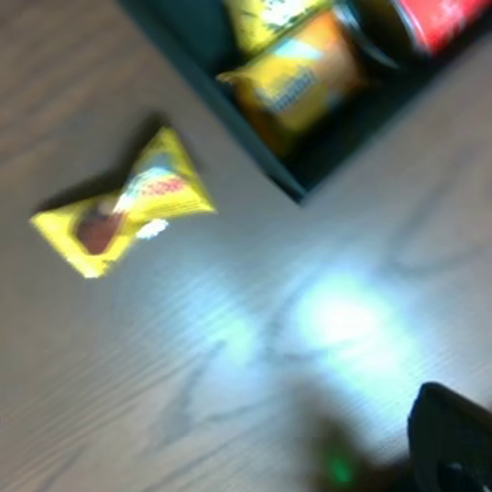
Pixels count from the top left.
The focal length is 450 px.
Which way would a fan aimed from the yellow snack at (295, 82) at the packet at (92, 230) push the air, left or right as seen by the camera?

left

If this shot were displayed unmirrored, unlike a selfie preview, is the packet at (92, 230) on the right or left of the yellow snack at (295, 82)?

left

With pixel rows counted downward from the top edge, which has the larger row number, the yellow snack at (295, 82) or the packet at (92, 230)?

the packet

